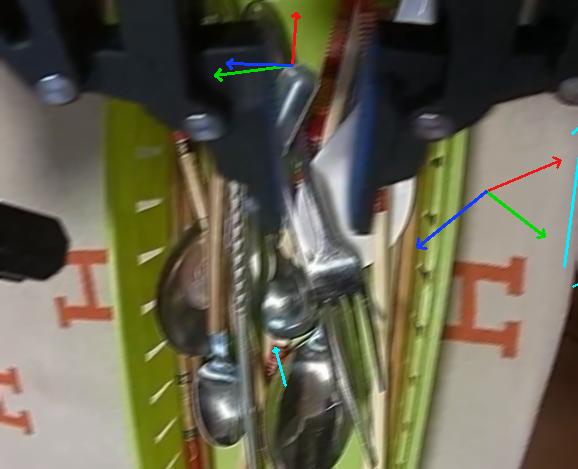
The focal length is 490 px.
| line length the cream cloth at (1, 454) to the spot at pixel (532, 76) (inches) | 13 |
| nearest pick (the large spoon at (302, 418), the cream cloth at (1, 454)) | large spoon |
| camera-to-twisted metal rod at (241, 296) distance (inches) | 7 |
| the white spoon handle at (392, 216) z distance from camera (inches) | 7 |
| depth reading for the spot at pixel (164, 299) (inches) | 8 |
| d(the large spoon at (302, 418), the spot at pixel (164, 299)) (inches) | 3 |
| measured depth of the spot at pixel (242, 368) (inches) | 8 |
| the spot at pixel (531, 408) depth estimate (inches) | 7 |
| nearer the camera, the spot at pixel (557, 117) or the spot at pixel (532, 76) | spot at pixel (532, 76) |
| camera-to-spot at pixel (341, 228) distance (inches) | 7 |
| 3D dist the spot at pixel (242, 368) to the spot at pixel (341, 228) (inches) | 3 |
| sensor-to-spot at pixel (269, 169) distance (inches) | 4 |
